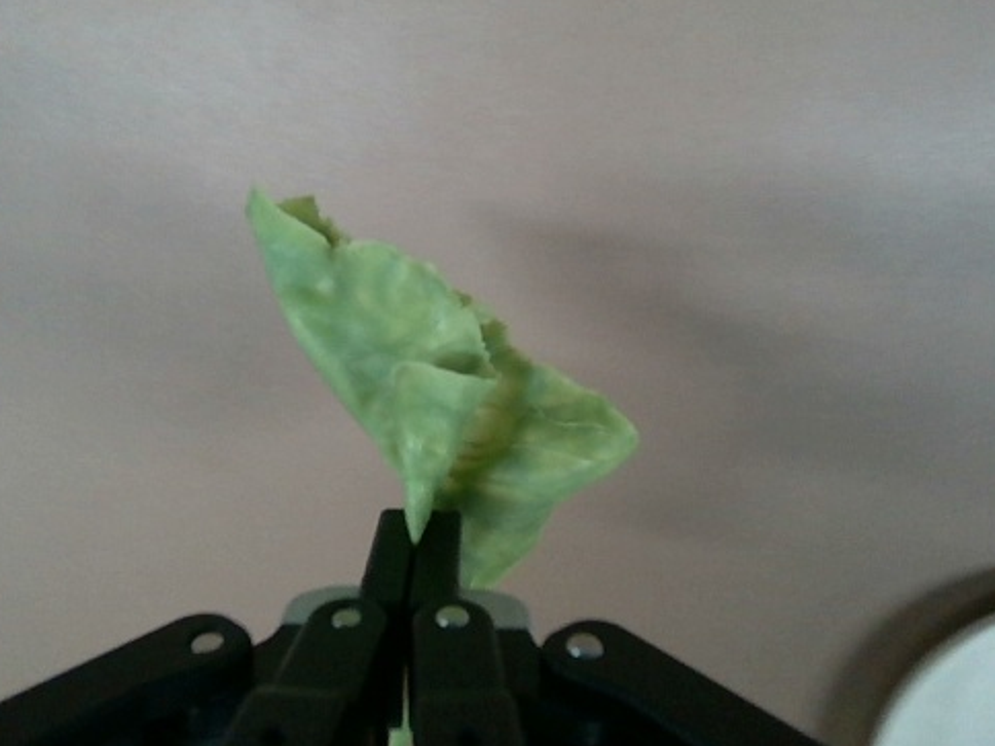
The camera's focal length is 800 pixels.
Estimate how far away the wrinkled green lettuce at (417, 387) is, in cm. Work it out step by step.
Actual span ≈ 8.2 cm
Opposite edges: (259, 248), (553, 508)
Span in pixels = √((553 − 259)² + (508 − 248)²) = 392 px
Depth = focal length × actual span / span in pixels = 800 × 8.2 / 392 = 16.7 cm
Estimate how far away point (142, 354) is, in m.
0.365
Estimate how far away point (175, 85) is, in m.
0.342
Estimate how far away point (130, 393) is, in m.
0.369
